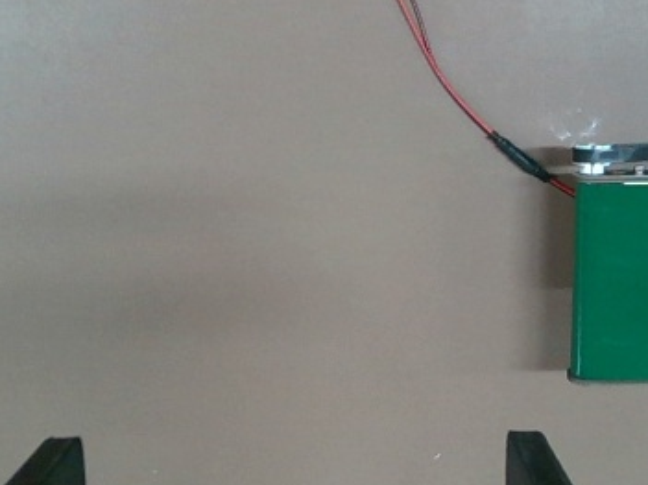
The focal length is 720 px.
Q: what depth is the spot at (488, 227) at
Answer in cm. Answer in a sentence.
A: The estimated depth of the spot at (488, 227) from the camera is 58.4 cm.
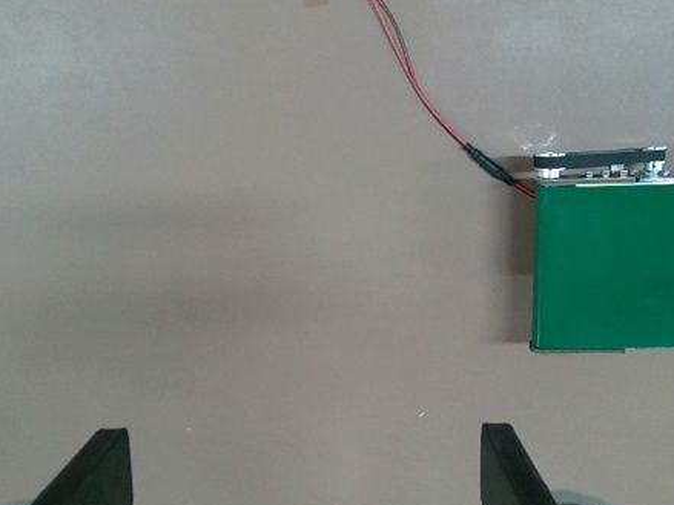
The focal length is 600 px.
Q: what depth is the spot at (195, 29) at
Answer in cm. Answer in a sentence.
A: The estimated depth of the spot at (195, 29) from the camera is 54.7 cm.
